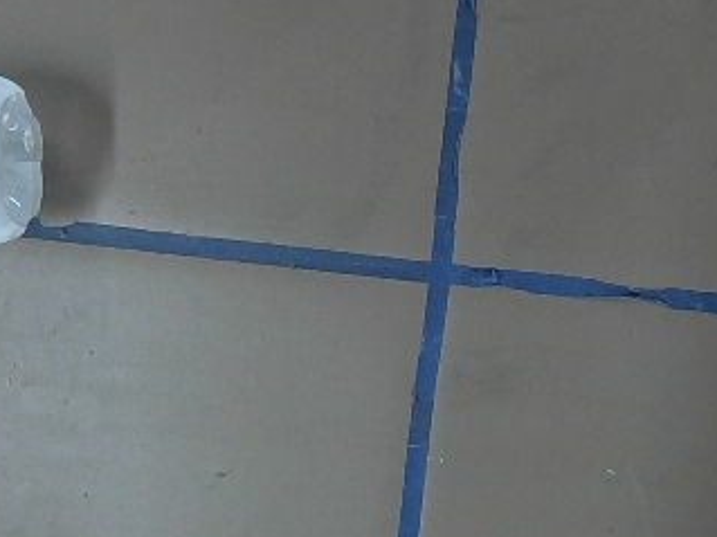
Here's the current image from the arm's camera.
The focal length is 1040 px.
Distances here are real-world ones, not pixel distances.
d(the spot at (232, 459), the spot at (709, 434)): 23 cm.
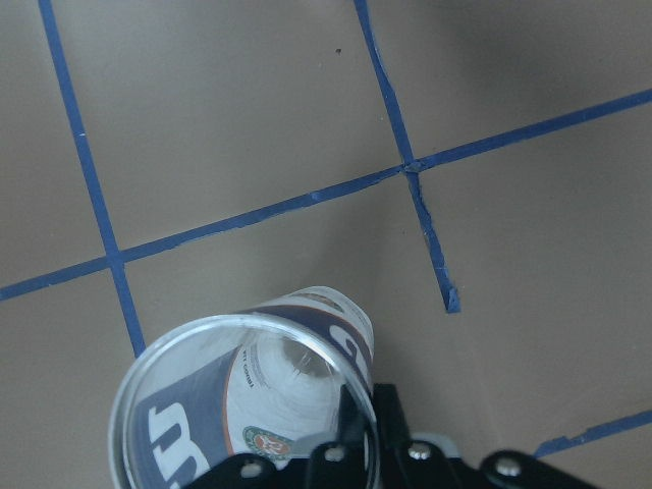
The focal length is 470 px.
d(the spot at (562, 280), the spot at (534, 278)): 2 cm.
